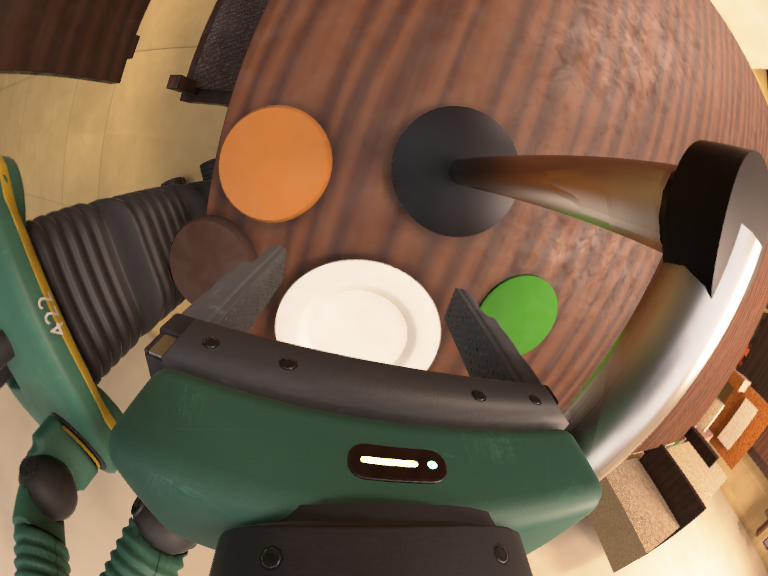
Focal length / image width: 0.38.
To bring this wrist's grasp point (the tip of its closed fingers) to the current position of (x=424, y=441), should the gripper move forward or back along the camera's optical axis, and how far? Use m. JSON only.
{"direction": "back", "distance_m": 0.132}

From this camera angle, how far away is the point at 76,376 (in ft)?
0.69

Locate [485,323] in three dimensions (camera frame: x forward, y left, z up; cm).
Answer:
(14.6, -5.3, -1.9)

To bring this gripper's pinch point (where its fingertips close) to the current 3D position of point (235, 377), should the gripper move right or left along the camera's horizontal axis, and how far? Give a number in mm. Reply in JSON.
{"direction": "left", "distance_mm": 23}

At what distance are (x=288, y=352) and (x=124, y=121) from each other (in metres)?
1.71

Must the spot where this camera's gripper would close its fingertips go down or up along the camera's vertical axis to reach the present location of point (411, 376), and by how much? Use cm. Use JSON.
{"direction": "down", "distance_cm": 2.5}

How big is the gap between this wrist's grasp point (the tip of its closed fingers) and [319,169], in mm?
221

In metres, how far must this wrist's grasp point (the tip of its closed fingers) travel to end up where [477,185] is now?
0.16

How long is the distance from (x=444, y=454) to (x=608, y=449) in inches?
2.78

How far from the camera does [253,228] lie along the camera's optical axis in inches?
15.06

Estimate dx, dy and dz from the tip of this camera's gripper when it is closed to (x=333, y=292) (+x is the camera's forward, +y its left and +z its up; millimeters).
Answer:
(232, 63, -9)

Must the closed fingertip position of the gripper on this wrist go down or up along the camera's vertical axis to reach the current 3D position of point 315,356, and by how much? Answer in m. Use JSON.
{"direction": "down", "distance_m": 0.019}

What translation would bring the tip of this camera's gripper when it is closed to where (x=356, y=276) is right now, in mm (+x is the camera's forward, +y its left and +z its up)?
(216, 28, 14)

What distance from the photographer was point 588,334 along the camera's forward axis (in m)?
0.49

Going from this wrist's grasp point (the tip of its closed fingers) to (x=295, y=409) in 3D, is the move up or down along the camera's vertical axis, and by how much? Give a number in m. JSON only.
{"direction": "down", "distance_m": 0.026}

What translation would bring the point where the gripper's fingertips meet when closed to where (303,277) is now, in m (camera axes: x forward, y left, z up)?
(0.211, 0.103, 0.013)

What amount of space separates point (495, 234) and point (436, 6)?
0.35 metres

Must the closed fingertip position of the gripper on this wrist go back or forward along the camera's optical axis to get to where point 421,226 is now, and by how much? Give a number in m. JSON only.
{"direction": "forward", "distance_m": 0.207}

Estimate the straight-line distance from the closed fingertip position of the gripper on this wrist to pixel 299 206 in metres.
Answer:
0.22

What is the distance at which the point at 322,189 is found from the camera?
0.35 m
